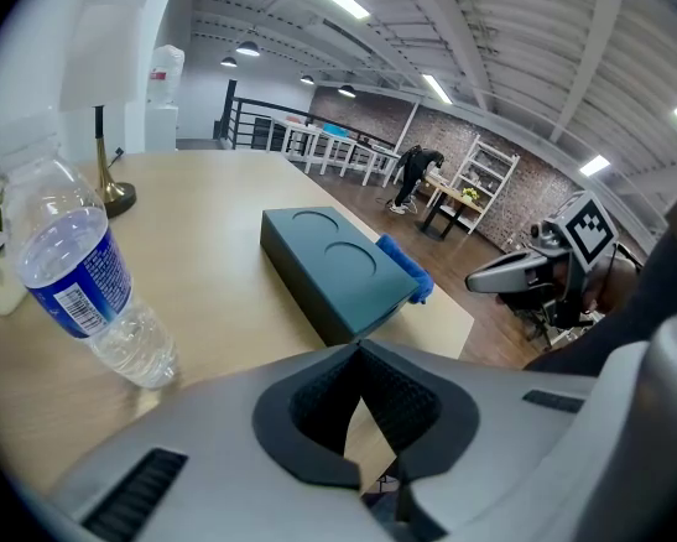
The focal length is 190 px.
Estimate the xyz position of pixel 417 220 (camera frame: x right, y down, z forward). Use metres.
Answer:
(1.409, -0.882, 3.063)

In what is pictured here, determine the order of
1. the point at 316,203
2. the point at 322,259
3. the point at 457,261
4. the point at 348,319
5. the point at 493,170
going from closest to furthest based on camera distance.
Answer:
1. the point at 348,319
2. the point at 322,259
3. the point at 316,203
4. the point at 457,261
5. the point at 493,170

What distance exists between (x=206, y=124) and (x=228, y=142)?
1178 millimetres

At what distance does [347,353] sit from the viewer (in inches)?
3.94

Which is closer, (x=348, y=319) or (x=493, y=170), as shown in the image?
(x=348, y=319)

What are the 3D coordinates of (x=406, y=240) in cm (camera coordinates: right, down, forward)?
(90.7, -39.8, 236.4)

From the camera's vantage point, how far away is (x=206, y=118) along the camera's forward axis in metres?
2.949

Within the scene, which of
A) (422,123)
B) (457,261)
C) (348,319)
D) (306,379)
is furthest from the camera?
(422,123)

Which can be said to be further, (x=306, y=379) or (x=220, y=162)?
(x=220, y=162)

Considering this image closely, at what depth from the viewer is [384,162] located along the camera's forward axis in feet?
14.320

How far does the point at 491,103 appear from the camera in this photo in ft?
7.187

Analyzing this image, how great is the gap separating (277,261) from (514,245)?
5036 mm

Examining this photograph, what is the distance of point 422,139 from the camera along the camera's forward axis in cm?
382.1

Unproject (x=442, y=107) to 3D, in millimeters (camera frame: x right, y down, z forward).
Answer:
(2530, -4038, 3168)

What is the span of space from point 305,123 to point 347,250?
3.416 m

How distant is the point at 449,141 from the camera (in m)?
3.411

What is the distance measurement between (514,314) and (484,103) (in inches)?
162.56

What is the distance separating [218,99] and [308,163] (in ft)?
9.800

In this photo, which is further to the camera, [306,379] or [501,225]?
[501,225]

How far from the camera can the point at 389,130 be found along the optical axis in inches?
166.08

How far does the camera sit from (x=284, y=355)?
0.212 metres

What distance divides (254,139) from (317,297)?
4205mm

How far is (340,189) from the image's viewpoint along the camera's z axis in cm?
297.1
